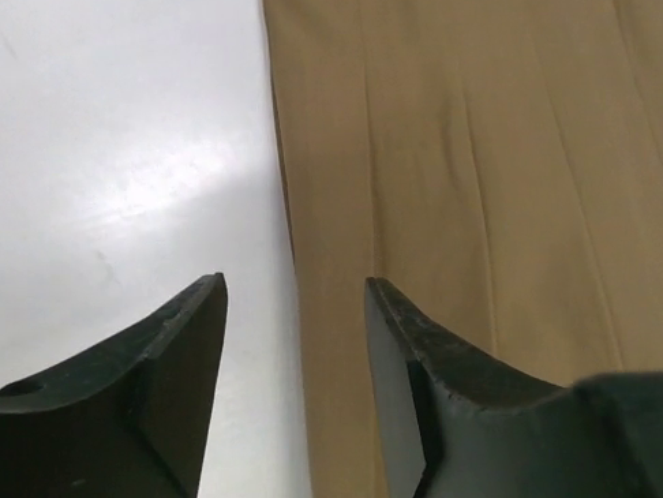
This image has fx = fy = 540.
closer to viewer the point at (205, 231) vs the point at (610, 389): The point at (610, 389)
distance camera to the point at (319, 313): 271 mm
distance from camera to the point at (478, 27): 274 mm
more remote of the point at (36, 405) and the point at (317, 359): The point at (317, 359)
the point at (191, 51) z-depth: 258 mm
